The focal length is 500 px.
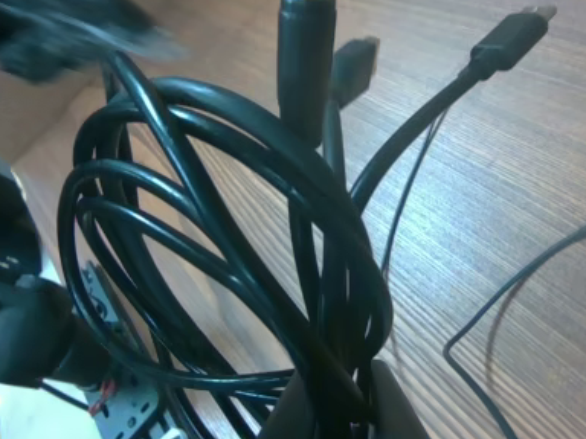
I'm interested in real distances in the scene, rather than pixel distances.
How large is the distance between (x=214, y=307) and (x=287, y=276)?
0.295 feet

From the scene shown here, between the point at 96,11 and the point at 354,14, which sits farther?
the point at 354,14

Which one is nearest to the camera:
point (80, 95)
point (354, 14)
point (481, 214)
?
point (481, 214)

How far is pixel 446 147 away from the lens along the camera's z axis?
457mm

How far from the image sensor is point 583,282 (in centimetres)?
34.2

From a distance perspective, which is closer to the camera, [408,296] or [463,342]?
[463,342]

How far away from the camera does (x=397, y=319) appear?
408 millimetres

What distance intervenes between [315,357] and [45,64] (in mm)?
99

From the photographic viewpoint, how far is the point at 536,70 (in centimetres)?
44.2

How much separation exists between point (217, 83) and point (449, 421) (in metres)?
0.54

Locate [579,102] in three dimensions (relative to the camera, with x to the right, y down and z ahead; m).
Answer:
(0.251, -0.102, 0.405)

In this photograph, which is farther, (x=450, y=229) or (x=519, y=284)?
(x=450, y=229)

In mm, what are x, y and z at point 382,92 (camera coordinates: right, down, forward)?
(99, -141, 534)

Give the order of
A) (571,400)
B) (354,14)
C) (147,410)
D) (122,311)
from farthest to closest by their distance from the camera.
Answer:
(354,14) > (122,311) > (147,410) > (571,400)

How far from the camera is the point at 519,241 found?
381mm

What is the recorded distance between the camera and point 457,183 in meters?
0.43

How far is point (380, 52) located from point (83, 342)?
1.428 ft

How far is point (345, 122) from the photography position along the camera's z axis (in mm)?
542

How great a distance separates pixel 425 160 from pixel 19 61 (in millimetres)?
387

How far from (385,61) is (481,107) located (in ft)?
0.47

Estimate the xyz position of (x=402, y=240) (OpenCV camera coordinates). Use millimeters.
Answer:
(99, 18, 439)

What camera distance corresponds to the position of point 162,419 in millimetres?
470

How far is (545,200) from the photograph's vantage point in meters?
0.38
